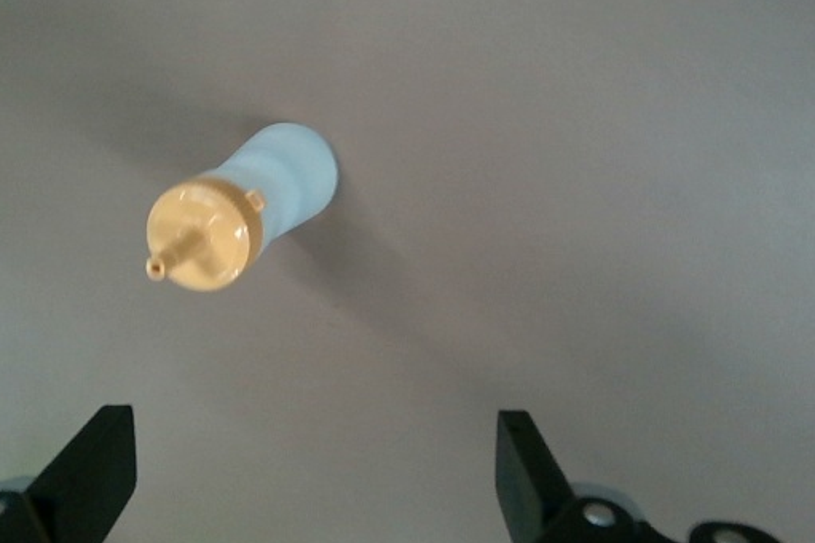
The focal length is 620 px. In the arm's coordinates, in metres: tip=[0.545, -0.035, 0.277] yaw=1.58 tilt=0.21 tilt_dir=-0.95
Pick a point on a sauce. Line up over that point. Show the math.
Sauce: pixel (240, 211)
Where the gripper would land: (408, 192)
Gap right in the picture ≈ -0.067 m
Gap up in the picture ≈ 0.023 m, after correcting for the viewing angle (in raw pixels, the point is below the landing spot)
Picture right, in the arm's axes = (cos(yaw), sin(yaw)) = (cos(1.58), sin(1.58)) = (-0.009, 1.000)
Picture up, in the arm's axes = (-sin(yaw), cos(yaw)) = (-1.000, -0.009)
Move = gap right * picture right + gap up * picture up = -0.067 * (-0.009, 1.000) + 0.023 * (-1.000, -0.009) = (-0.022, -0.067) m
New position = tip + move = (0.545, -0.035) + (-0.022, -0.067) = (0.523, -0.102) m
Distance to move = sqrt((-0.022)^2 + (-0.067)^2) = 0.071 m
Lined up before moving (within 0.02 m)? 0.071 >= 0.02, so no
